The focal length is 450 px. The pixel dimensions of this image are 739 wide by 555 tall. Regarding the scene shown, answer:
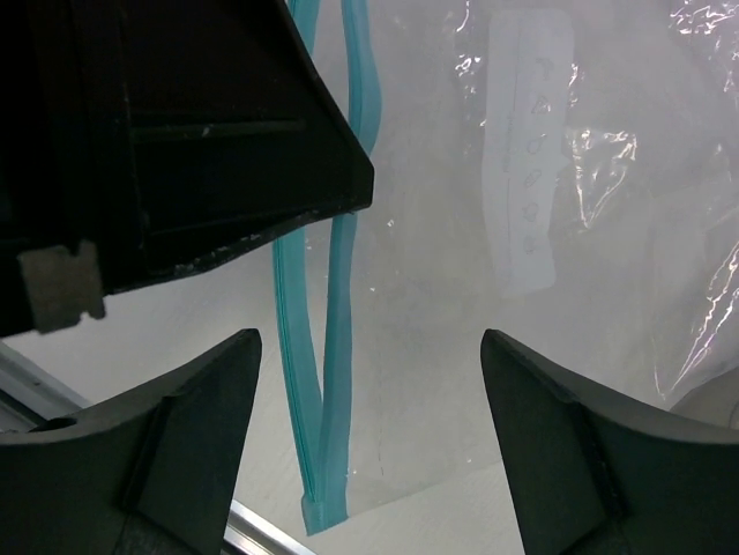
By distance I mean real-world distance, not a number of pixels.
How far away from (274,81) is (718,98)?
0.288 metres

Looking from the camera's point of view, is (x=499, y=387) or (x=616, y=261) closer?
(x=499, y=387)

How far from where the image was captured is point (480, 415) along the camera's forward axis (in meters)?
0.267

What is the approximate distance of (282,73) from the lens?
9.4 cm

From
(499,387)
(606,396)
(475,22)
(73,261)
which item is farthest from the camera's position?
(475,22)

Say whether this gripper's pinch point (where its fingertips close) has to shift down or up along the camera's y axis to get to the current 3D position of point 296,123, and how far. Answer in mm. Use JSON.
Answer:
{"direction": "up", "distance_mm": 55}

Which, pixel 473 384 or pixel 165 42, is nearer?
pixel 165 42

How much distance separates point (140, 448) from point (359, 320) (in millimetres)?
190

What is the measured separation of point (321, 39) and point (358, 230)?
109mm

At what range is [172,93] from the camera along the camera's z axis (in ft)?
0.255

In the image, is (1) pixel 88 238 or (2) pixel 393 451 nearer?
(1) pixel 88 238

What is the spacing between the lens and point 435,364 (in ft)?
0.868

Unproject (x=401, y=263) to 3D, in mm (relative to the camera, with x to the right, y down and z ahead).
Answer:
(16, -11, 261)

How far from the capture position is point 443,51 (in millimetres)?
256

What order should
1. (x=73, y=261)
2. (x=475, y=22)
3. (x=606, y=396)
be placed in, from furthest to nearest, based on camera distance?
(x=475, y=22) > (x=606, y=396) > (x=73, y=261)

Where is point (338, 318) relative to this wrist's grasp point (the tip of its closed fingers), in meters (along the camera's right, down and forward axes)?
(-0.018, 0.001, 0.108)

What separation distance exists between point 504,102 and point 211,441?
236 millimetres

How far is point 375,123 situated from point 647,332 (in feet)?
0.663

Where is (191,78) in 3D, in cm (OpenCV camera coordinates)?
(-3.2, -3.6, 7.9)

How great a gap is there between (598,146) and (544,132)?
3.3cm

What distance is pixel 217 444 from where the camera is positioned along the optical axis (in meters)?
0.110

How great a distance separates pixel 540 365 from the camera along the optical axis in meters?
0.109

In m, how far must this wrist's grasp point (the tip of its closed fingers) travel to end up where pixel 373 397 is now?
0.125

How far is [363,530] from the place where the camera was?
0.882 ft

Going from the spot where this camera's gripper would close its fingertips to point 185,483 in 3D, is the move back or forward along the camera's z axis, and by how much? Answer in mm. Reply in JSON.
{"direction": "back", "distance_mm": 58}

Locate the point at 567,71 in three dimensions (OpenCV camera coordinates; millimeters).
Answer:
(112, -122, 259)

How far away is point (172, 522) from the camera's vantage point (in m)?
0.086
